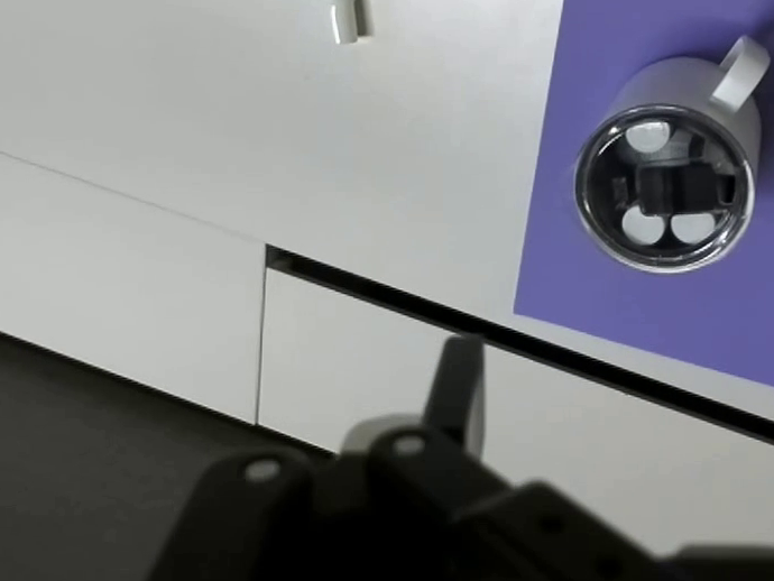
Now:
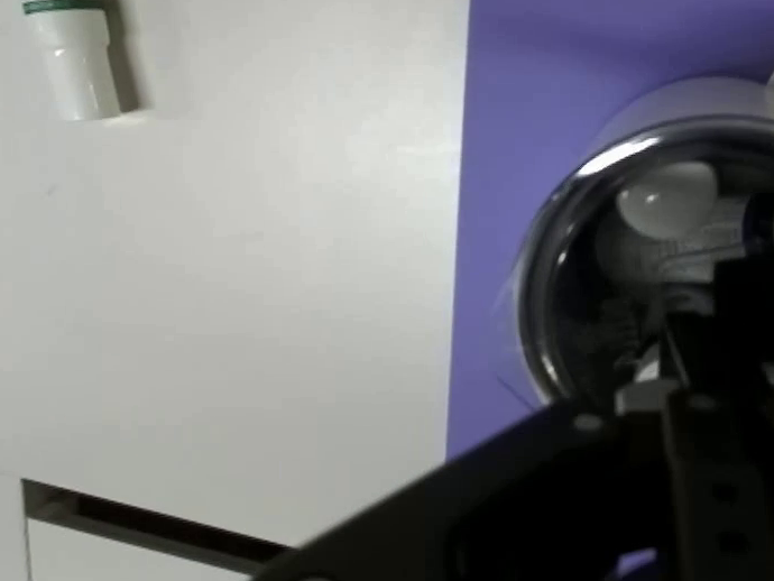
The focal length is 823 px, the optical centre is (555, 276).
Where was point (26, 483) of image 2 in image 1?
[267, 247]
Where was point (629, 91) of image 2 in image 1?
[646, 59]
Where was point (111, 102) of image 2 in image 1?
[354, 32]
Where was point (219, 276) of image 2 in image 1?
[400, 136]
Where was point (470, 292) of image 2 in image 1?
[545, 160]
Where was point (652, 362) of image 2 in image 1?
[634, 207]
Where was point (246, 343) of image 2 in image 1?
[412, 177]
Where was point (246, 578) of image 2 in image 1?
[395, 314]
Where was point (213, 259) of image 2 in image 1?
[398, 126]
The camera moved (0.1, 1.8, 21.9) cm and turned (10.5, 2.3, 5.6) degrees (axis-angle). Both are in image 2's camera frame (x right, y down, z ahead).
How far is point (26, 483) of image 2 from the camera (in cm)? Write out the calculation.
Same point in image 1: (267, 247)
Lens distortion: small
Without the rotation = (267, 247) rotated by (-10.5, -2.3, -5.6) degrees = (231, 430)
Parallax in x = 231 - 26 = 205 px
Pixels from centre = 231 - 555 = -324 px
Depth = (focal length * move right - pixels from centre * move ahead) / parallax = (823 * 0.1 - (-324) * 21.9) / 205 = (82.3 - (-7095.6)) / 205 = 7177.9 / 205 = 35.0 cm
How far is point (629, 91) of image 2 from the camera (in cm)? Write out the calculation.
Same point in image 1: (646, 59)
Lens distortion: small
Without the rotation = (646, 59) rotated by (-10.5, -2.3, -5.6) degrees = (597, 209)
Parallax in y = 209 - 91 = 118 px
Pixels from centre = 209 - 276 = -67 px
Depth = (focal length * move down - pixels from centre * move ahead) / parallax = (823 * 1.8 - (-67) * 21.9) / 118 = (1481.4 - (-1467.3)) / 118 = 2948.7 / 118 = 25.0 cm
